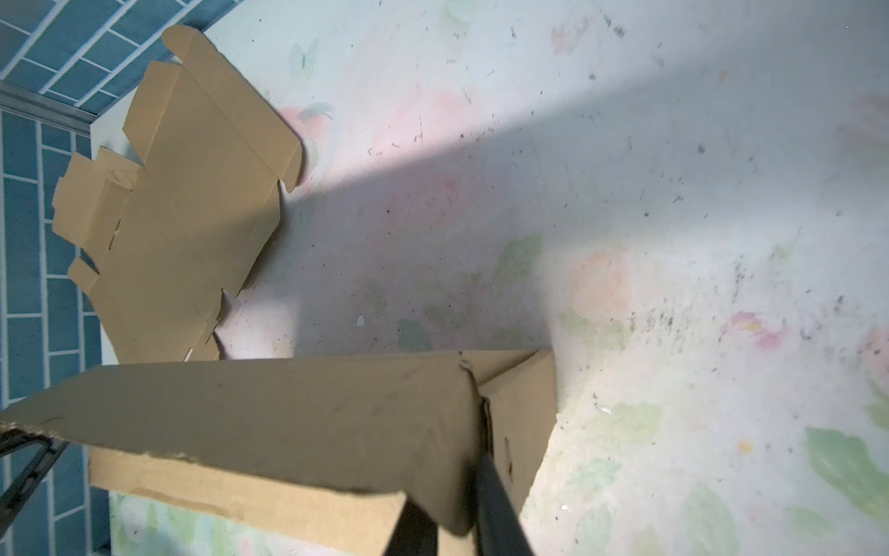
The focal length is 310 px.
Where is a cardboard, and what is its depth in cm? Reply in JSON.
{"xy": [171, 223], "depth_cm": 45.7}
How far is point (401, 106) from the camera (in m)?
0.304
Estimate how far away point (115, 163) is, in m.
0.479
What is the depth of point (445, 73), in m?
0.287
